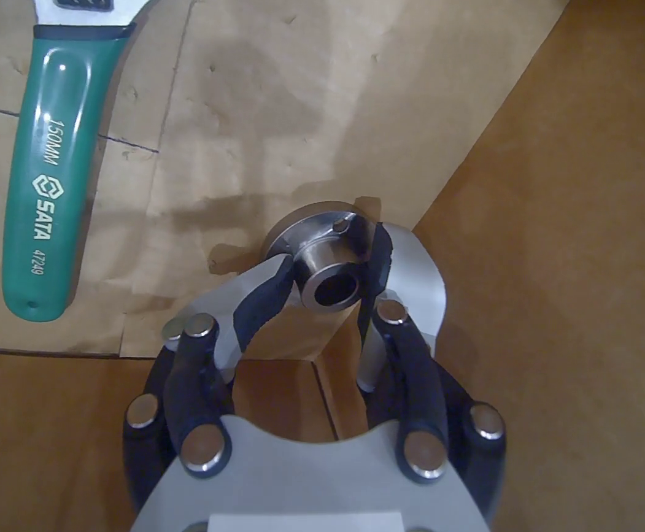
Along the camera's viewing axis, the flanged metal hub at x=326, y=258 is 4.5 inches out.
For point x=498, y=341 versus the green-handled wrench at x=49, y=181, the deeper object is point x=498, y=341.
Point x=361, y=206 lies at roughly 4.8 inches from the camera.
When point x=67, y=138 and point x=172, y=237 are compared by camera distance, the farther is point x=172, y=237.
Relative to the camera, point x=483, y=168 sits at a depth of 4.5 inches.
